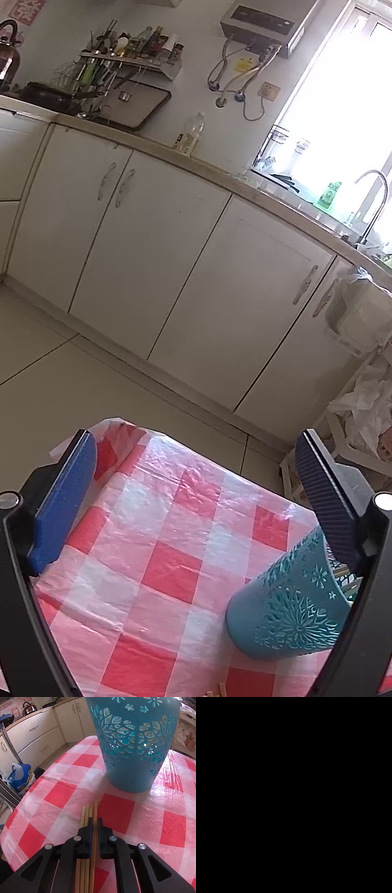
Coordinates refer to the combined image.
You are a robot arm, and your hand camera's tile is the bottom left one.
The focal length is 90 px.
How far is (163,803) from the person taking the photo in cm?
13.4

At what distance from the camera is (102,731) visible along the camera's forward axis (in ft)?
0.296

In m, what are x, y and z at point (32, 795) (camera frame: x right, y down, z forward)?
(-0.156, 0.001, 0.182)

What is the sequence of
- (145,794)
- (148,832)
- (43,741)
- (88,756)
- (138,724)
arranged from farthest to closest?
1. (43,741)
2. (88,756)
3. (145,794)
4. (148,832)
5. (138,724)

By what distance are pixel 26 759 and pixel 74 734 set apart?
742 millimetres

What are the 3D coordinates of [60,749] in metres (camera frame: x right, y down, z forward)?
(-0.577, -0.731, 1.254)

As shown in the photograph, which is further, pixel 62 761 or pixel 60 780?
pixel 62 761

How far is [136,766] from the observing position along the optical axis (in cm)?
10.7

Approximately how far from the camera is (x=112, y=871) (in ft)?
0.292

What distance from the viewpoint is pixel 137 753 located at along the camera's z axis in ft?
0.296

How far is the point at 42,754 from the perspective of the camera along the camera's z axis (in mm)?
986

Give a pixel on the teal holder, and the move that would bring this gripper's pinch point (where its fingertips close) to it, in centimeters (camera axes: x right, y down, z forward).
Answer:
(134, 742), offset (4.0, -9.5, -4.9)

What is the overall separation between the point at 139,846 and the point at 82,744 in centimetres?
33.4

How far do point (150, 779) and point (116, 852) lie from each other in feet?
0.393

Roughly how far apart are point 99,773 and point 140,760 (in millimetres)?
109

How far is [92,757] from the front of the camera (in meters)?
0.235

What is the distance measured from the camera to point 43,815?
149 mm

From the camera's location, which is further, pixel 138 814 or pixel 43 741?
pixel 43 741
